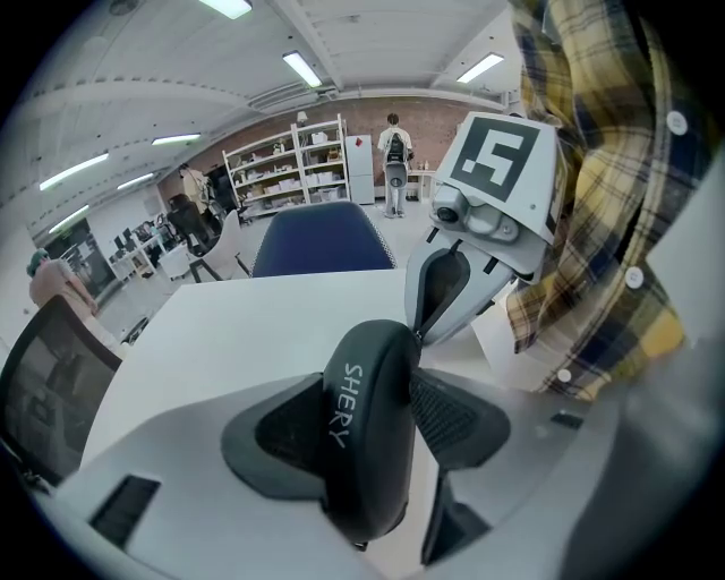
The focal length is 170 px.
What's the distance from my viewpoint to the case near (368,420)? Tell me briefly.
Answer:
It's roughly 0.075 metres from the lens.
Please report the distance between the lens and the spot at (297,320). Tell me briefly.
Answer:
Around 0.223 metres.
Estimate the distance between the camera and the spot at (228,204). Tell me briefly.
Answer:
3.643 metres from the camera.
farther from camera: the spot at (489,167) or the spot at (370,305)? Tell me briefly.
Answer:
It's the spot at (370,305).
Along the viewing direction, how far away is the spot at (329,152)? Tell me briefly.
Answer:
The depth is 3.186 metres.
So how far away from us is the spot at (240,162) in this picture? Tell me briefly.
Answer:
3.136 metres or so.
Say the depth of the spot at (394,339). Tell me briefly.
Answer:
The camera is 0.108 metres from the spot at (394,339).
